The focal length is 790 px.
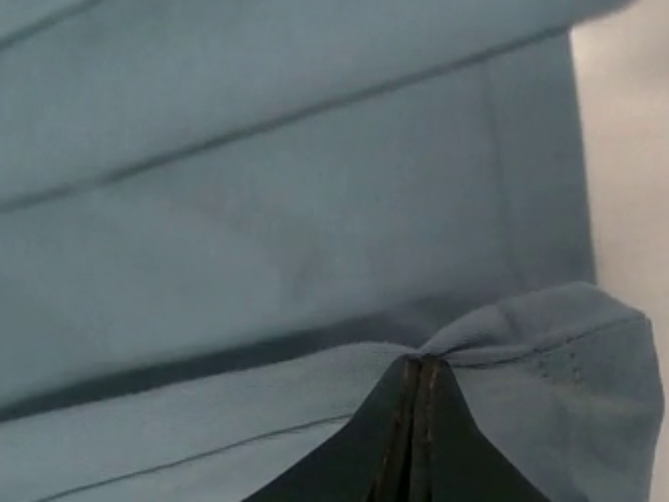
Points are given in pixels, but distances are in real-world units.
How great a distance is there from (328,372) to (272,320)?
29 mm

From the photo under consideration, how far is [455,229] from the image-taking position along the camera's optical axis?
0.218 metres

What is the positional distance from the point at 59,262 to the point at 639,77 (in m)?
0.170

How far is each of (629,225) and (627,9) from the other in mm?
57

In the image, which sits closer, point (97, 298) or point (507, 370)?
point (507, 370)

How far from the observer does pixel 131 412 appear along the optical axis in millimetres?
237

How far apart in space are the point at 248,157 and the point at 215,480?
9.4 cm

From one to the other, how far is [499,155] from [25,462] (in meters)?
0.169

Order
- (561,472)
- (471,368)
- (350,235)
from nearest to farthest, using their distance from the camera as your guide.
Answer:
(471,368) < (561,472) < (350,235)

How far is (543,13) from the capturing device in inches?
7.86

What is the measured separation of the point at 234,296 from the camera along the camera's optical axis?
234 mm

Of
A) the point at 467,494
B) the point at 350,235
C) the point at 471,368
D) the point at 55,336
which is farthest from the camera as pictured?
the point at 55,336

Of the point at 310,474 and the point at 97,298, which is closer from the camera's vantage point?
the point at 310,474

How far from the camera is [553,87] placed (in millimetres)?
203

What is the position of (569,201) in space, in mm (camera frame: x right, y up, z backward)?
(64, 14, -210)

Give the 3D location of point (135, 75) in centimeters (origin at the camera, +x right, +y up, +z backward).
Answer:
(-5.2, 4.7, -22.3)

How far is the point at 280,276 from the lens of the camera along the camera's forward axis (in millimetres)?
230

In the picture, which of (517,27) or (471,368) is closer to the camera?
(471,368)

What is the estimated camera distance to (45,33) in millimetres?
224

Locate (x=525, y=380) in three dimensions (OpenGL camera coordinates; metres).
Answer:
(0.043, -0.029, -0.174)

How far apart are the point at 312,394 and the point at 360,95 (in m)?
0.081

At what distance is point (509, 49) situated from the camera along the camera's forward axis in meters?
0.203

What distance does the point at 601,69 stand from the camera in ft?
0.656
